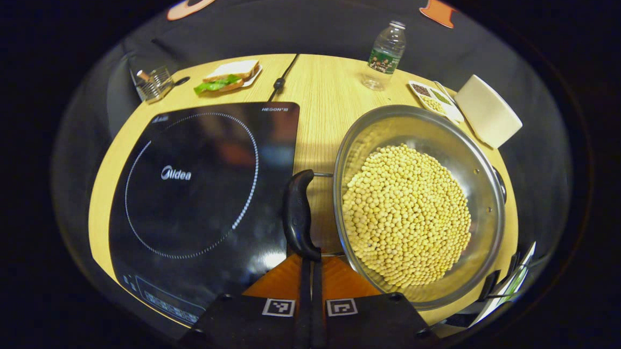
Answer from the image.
- Can you tell me which is farther away, the surface at (341, 222) or the surface at (287, 167)?
- the surface at (287, 167)
- Which is closer: the surface at (286, 51), the surface at (293, 217)?
- the surface at (293, 217)
- What's the range from the camera to the surface at (451, 177)? A rough figure will do.
- 19 centimeters
- I need to know which is nearer the camera, the surface at (313, 297) or the surface at (317, 54).
- the surface at (313, 297)
- Based on this photo, what's the distance between the surface at (287, 167) and the surface at (286, 51)? A rough figure will do.
- 52 centimeters
